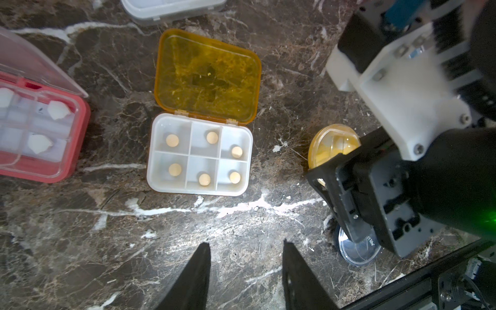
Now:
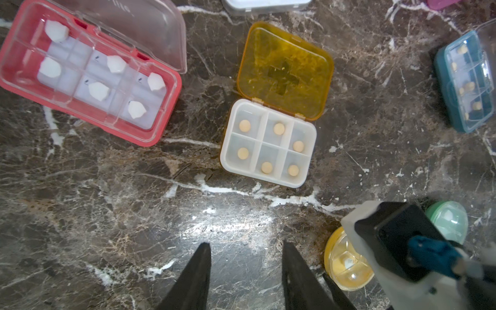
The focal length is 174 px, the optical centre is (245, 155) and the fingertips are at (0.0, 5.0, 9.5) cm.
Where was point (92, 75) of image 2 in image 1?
out of view
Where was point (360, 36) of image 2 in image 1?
[289, 29]
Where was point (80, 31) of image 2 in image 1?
out of view
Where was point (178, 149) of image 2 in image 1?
[101, 176]
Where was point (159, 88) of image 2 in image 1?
[63, 116]
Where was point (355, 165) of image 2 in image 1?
[303, 161]
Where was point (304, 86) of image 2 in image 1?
[235, 89]
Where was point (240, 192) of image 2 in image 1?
[180, 210]
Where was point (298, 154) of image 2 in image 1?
[237, 160]
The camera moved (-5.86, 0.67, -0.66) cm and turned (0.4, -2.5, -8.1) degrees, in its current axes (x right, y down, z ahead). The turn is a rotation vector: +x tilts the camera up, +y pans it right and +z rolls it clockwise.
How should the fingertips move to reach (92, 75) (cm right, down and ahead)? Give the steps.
Match in image 1: out of view, so can't triangulate
Estimated depth: about 14.2 cm
Right of the camera: about -12.5 cm
Down from the camera: about -6.1 cm
Offset = (right, down, depth) - fingertips = (-12.5, -6.1, 14.2) - (0.0, 5.0, 9.5) = (-12.5, -11.1, 4.7) cm
If I closed now, would that point be between the fingertips? no
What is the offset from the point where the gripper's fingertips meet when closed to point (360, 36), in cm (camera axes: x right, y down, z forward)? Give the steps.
Match in image 1: (289, 29)
Lens distortion: small
With the camera's turn undone = (289, 29) rotated by (-0.4, 2.5, 8.1) degrees = (314, 37)
Shift in x = 314 - 360 = -46 px
Pixels from centre = 314 - 245 = 69 px
Depth = (focal length * move right - pixels from centre * move ahead) / shift = (174 * (-5.86) - 69 * (-0.66)) / (-46) = (-1019.64 - (-45.54)) / (-46) = -974.1 / (-46) = 21.2 cm
Right of the camera: about 14.1 cm
Down from the camera: about -13.6 cm
Offset = (right, down, depth) - fingertips = (14.1, -13.6, 21.2) - (0.0, 5.0, 9.5) = (14.1, -18.6, 11.7) cm
If I closed now, would that point be between the fingertips? no
